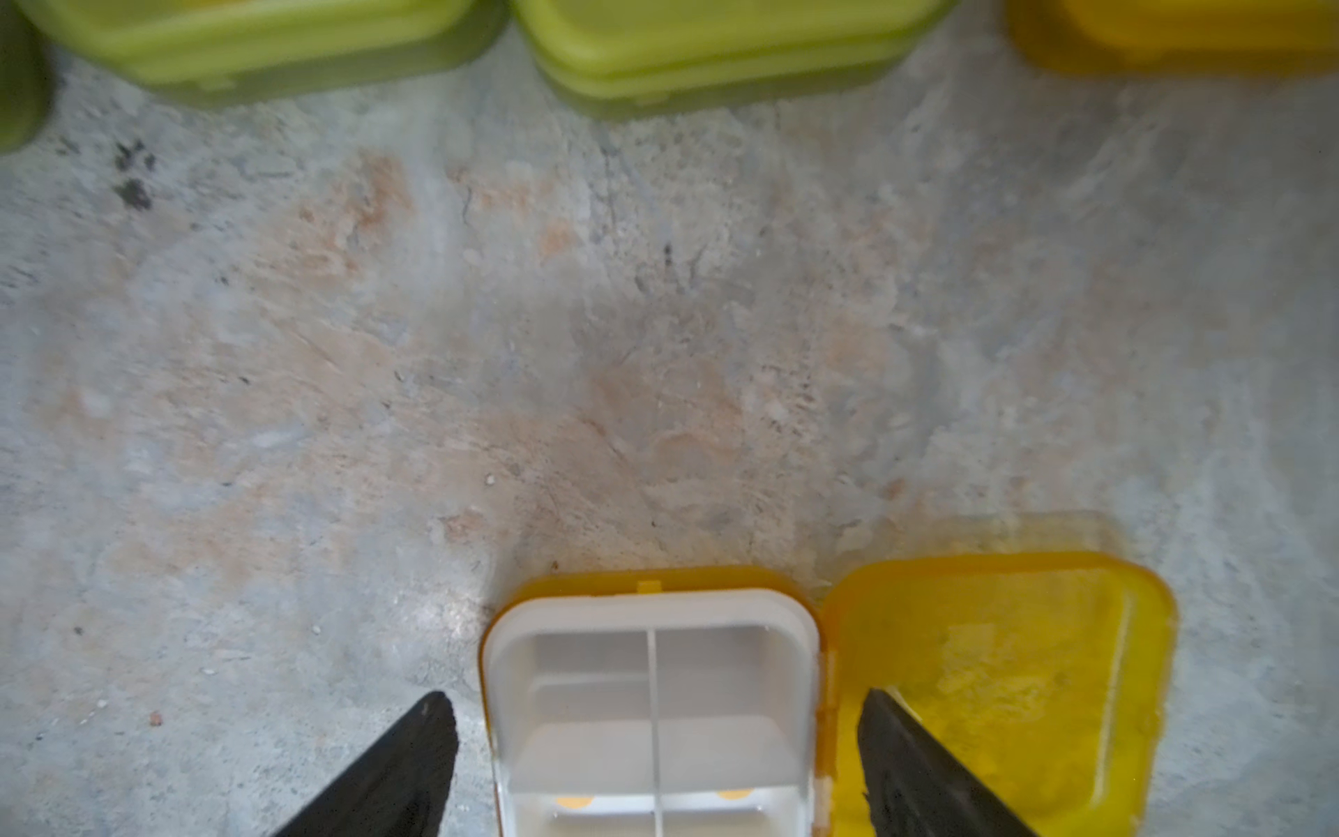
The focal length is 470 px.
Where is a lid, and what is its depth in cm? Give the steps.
Location: (1020, 649)
Edges: (825, 694), (1162, 694)
Size in the image = 1162 − 825 = 337 px
Physical size ≈ 8.1 cm
Distance from the camera = focal length × physical size ÷ size in the image = 470 × 8.1 ÷ 337 = 11.3 cm
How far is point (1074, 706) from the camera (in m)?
0.11
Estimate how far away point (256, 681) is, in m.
0.11
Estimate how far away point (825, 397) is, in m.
0.10
